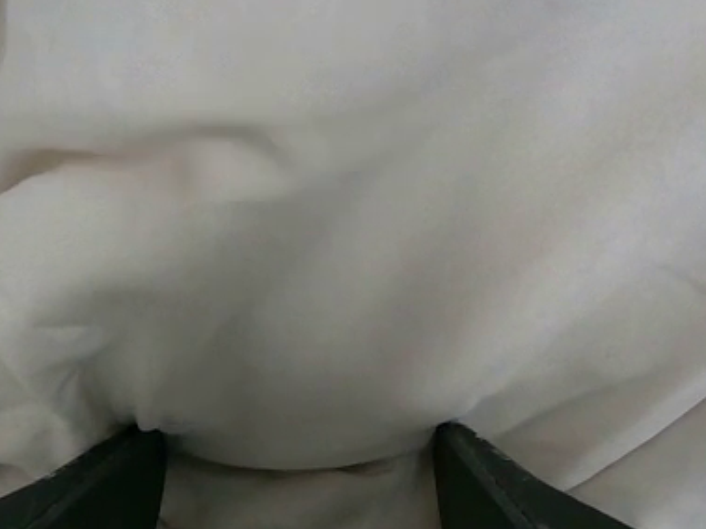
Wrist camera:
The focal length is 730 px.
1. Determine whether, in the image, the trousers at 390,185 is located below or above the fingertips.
above
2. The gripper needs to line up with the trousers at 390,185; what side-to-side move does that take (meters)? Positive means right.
0.017
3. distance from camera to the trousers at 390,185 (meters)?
0.129
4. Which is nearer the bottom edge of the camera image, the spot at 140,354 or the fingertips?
the fingertips
